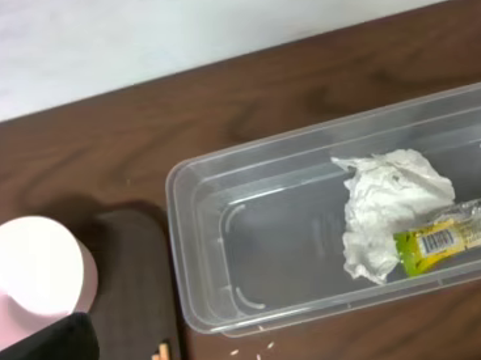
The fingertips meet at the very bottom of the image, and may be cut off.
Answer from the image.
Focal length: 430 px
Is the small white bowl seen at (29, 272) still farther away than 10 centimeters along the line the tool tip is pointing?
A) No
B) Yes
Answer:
B
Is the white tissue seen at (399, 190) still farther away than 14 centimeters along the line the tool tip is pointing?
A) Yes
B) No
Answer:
A
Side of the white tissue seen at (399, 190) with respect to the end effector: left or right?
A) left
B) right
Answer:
B
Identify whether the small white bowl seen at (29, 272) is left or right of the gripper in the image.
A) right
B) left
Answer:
B
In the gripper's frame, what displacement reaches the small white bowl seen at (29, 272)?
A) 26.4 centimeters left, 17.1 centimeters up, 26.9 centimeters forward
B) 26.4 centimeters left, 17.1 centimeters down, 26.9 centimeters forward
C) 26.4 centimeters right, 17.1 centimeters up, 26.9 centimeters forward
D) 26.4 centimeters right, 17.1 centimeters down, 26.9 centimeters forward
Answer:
B
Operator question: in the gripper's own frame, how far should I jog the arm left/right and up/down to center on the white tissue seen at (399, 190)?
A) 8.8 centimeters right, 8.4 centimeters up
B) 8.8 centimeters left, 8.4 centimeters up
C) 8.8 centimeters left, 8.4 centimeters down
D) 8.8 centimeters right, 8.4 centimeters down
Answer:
D
